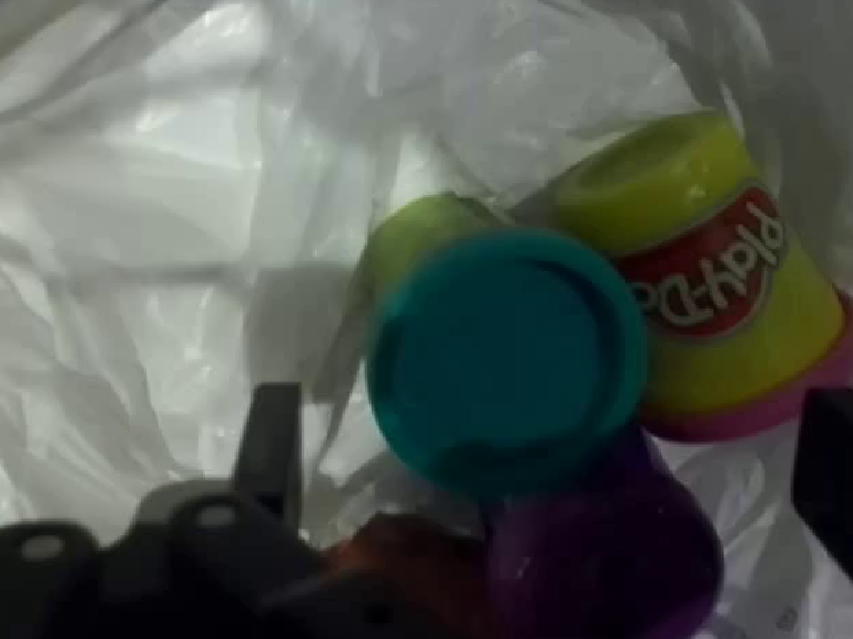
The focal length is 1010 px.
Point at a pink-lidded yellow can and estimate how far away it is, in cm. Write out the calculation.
Location: (664, 201)
Endpoints: (646, 126), (776, 424)
Apparent size = sqrt((776 - 646)^2 + (424 - 126)^2) = 325 px
Actual size ≈ 6.5 cm
Depth = focal length * actual size / apparent size = 1010 * 6.5 / 325 = 20.2 cm
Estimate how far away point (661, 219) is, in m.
0.191
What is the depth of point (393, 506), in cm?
23.8
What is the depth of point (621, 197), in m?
0.194
